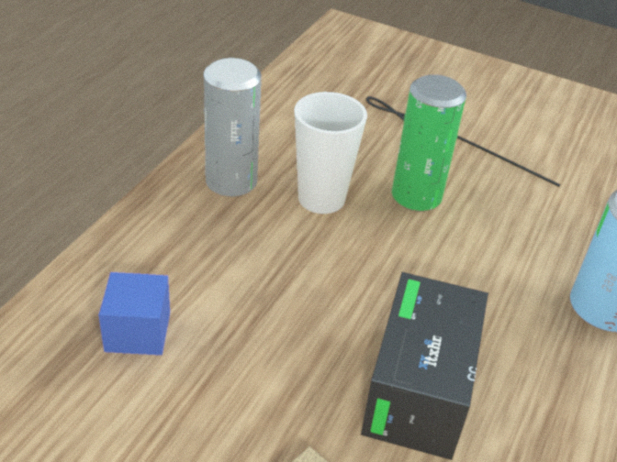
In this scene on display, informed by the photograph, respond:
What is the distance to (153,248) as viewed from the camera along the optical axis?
779 millimetres

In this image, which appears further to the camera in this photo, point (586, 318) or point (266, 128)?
point (266, 128)

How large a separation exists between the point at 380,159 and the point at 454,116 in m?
0.152

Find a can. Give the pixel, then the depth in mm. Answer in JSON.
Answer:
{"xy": [428, 141], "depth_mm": 784}

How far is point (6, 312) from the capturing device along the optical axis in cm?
70.9

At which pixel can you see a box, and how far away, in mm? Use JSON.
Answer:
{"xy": [426, 366], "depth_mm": 608}

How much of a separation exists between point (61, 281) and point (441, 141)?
371 millimetres

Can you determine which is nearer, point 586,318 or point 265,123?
point 586,318

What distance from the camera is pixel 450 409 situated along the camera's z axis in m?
0.593

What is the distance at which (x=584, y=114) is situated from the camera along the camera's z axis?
1005 mm

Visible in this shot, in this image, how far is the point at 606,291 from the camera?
2.337 ft

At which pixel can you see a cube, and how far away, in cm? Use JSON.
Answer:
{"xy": [135, 313], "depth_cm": 65.5}

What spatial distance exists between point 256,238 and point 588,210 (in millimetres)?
351

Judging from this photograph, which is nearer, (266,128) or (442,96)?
(442,96)

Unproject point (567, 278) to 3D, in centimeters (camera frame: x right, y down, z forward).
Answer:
(24.6, 4.5, 79.0)

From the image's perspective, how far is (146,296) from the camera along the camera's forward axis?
67.0 centimetres

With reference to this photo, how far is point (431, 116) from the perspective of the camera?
765mm

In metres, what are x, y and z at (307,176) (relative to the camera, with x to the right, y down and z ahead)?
(-0.001, -0.053, 0.805)

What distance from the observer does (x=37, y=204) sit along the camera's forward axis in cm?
222.4

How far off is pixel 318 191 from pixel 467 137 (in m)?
0.233
